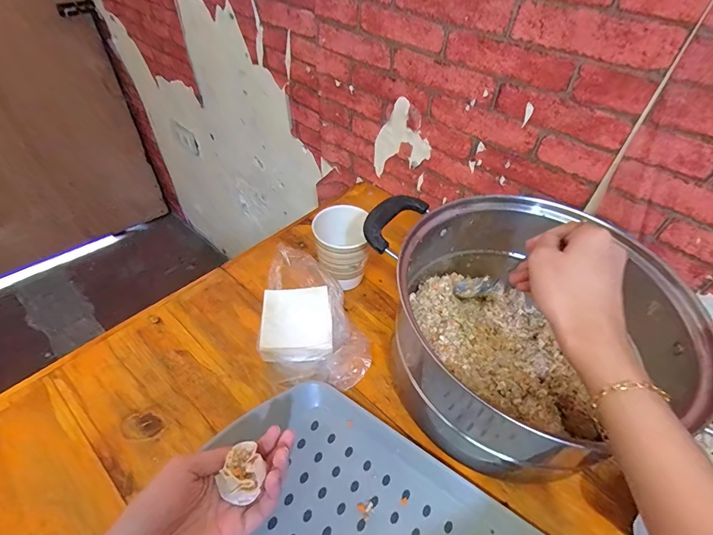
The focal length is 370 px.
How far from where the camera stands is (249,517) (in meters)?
0.26

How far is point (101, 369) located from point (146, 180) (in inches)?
52.82

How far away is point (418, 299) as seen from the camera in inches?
16.82

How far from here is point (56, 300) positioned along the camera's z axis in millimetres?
1292

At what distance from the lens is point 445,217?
38.4cm

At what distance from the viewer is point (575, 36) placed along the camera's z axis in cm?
35.2

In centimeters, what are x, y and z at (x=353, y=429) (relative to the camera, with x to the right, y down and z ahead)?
(-0.3, 16.1, 36.9)

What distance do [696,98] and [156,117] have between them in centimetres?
134.8

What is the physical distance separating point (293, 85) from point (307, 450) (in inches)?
22.82

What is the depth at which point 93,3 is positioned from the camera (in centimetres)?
98.6

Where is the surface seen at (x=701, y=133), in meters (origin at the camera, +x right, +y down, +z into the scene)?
(0.308, -0.120, 0.330)

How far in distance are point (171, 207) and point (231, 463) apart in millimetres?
1547

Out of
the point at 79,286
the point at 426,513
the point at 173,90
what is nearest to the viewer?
the point at 426,513

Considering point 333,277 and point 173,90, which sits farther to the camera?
point 173,90

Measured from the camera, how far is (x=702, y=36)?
0.30m

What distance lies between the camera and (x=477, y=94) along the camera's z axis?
44.4 centimetres

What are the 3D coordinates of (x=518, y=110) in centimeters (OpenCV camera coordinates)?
(18.5, -17.9, 42.2)

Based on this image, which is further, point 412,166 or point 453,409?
point 412,166

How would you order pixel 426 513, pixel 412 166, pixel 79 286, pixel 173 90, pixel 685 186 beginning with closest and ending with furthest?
pixel 426 513 < pixel 685 186 < pixel 412 166 < pixel 173 90 < pixel 79 286

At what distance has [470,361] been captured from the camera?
40.6 cm

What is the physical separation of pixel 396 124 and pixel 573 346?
0.41 metres

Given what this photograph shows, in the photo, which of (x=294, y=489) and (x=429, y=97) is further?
(x=429, y=97)

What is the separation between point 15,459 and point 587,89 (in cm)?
65.1
